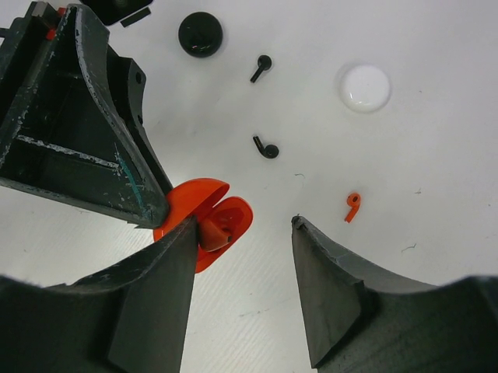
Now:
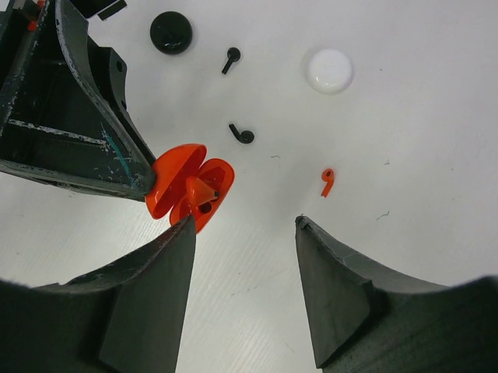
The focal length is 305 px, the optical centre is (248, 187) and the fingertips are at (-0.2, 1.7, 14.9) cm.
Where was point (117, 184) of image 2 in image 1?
[128, 214]
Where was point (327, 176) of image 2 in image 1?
[353, 201]
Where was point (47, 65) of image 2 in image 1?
[62, 77]
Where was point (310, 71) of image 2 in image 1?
[344, 87]
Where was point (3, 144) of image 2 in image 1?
[9, 161]
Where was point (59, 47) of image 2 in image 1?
[77, 60]
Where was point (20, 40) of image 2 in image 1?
[37, 49]
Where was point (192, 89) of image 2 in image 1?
[217, 96]
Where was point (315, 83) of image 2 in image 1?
[348, 100]
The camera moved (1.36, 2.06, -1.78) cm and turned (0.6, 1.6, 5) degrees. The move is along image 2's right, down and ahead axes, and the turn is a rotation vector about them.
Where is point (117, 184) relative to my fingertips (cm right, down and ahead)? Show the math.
Same point in image 1: (128, 214)
Lens distortion: small
With the camera's turn undone = (128, 214) rotated by (-0.6, -1.6, -5) degrees = (121, 228)
Disparity in y = 228 − 184 = 44 px
Pixels from centre = 228 − 187 = 41 px
Depth = (focal length × move down − pixels from centre × move ahead) / disparity = (305 × 2.06 − 41 × (-1.78)) / 44 = (628.3 − (-72.98)) / 44 = 701.28 / 44 = 15.9 cm
Right of the camera = (x − centre x) × depth / focal length = (117 − 248) × 15.9 / 305 = -6.8 cm
Down from the camera = (y − centre y) × depth / focal length = (184 − 187) × 15.9 / 305 = -0.2 cm
From the fingertips = (right, down, depth) − fingertips = (-6.8, -0.2, 15.9) − (-0.2, 1.7, 14.9) = (-6.6, -1.9, 1.0) cm
Would the fingertips close on that exact spot? no
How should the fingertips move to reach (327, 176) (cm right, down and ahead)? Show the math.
Same point in image 1: (353, 201)
Lens distortion: small
With the camera's turn undone = (353, 201) rotated by (-0.6, -1.6, -5) degrees = (345, 195)
Disparity in y = 195 − 176 = 19 px
Pixels from centre = 195 − 187 = 8 px
Depth = (focal length × move down − pixels from centre × move ahead) / disparity = (305 × 2.06 − 8 × (-1.78)) / 19 = (628.3 − (-14.24)) / 19 = 642.54 / 19 = 33.8 cm
Right of the camera = (x − centre x) × depth / focal length = (327 − 248) × 33.8 / 305 = 8.8 cm
Down from the camera = (y − centre y) × depth / focal length = (176 − 187) × 33.8 / 305 = -1.2 cm
From the fingertips = (right, down, depth) − fingertips = (8.8, -1.2, 33.8) − (-0.2, 1.7, 14.9) = (9.0, -2.9, 18.9) cm
Would the fingertips close on that exact spot? no
